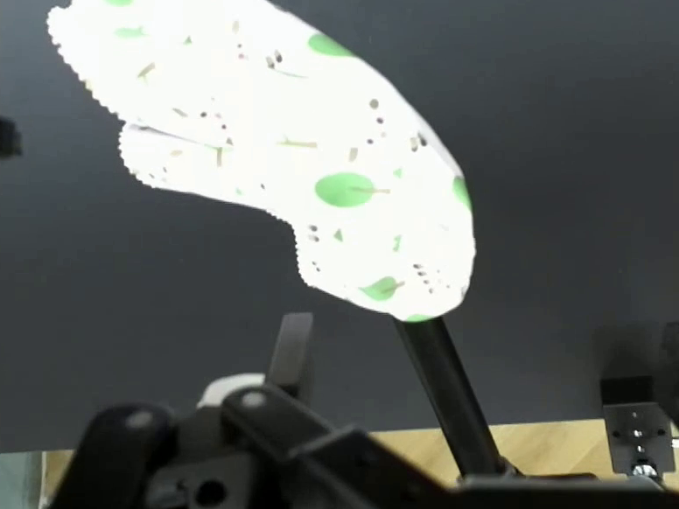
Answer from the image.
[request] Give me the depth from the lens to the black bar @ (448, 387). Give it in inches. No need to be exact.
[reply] 10
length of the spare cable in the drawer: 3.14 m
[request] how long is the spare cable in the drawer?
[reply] the spare cable in the drawer is 3.14 m long.
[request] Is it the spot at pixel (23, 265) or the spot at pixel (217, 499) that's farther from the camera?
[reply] spot at pixel (23, 265)
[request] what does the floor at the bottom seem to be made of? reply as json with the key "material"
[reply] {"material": "wood"}
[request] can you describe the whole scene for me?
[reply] a white piece with a green leaf pattern and wavy edges lies on a dark, flat surface. black mechanical parts, probably a gripper, reach in from the bottom, and a bit of light wood-look floor shows past the edge of the surface.
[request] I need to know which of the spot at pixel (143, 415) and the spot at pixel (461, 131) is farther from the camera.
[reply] spot at pixel (461, 131)
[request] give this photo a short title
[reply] leaf-print cloth on a dark table
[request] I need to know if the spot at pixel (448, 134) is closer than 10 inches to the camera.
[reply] No
